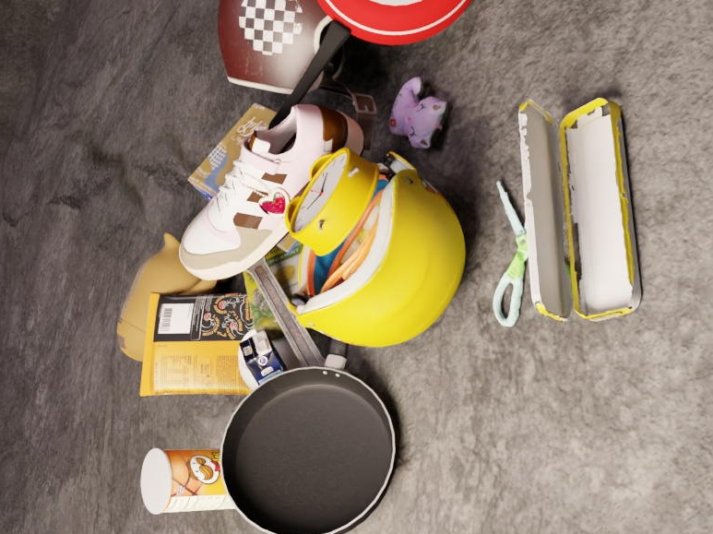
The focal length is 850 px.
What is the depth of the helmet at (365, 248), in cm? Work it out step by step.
Opposite edges: (389, 153), (389, 346)
Real span parallel to the image plane ≈ 21.4 cm
Apparent span = 346 − 153 = 193 px
Depth = focal length × real span / apparent span = 850 × 21.4 / 193 = 94.2 cm
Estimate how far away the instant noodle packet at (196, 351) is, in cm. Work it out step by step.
Opposite edges: (147, 329), (252, 329)
Real span parallel to the image plane ≈ 16.0 cm
Apparent span = 252 − 147 = 105 px
Depth = focal length × real span / apparent span = 850 × 16.0 / 105 = 129.5 cm
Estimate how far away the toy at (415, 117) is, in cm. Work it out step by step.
Opposite edges: (422, 80), (390, 131)
Real span parallel to the image plane ≈ 7.4 cm
Apparent span = √((422 − 390)² + (131 − 80)²) = 60 px
Depth = focal length × real span / apparent span = 850 × 7.4 / 60 = 104.8 cm
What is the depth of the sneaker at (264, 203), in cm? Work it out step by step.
Opposite edges: (339, 111), (189, 272)
Real span parallel to the image plane ≈ 26.8 cm
Apparent span = √((339 − 189)² + (272 − 111)²) = 220 px
Depth = focal length × real span / apparent span = 850 × 26.8 / 220 = 103.5 cm
